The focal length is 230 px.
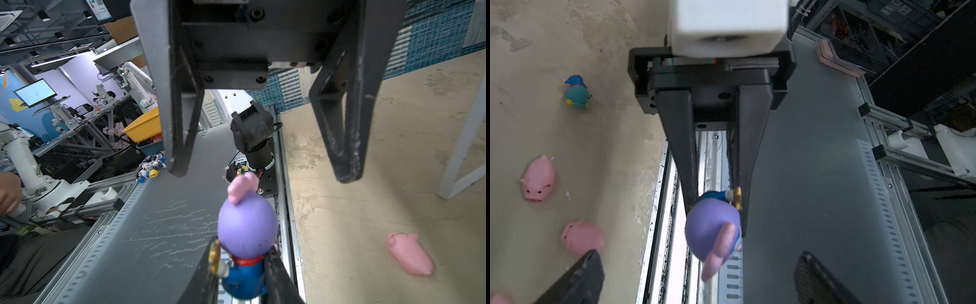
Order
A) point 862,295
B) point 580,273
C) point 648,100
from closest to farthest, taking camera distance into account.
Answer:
point 580,273, point 648,100, point 862,295

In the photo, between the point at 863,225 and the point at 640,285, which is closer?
the point at 640,285

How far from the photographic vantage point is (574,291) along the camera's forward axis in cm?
6.8

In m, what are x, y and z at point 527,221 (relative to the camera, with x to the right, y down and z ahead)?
(-0.238, 0.076, 0.241)

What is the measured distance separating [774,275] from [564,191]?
0.32 metres

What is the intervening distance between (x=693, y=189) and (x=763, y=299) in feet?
0.96

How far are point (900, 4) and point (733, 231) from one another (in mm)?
2457

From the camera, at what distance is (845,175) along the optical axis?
1.793 ft

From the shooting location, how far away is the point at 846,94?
69.1 cm

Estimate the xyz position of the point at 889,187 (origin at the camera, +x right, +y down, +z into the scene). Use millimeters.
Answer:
(364, 76, 607)

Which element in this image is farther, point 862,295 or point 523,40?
point 862,295

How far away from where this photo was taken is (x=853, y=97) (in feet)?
2.31

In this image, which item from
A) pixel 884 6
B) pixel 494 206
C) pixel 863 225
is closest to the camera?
pixel 494 206

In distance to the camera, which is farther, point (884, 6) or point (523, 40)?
point (884, 6)

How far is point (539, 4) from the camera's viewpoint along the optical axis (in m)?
0.34

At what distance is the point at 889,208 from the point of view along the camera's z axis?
57.4cm

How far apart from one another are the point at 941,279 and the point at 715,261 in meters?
0.71

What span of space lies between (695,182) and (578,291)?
2.75 inches

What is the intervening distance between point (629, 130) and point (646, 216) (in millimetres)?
126

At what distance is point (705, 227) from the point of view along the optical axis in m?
0.11

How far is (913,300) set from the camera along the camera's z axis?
49.4 centimetres

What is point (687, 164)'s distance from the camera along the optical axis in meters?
0.13

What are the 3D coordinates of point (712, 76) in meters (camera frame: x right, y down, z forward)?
(-0.013, -0.041, 0.128)
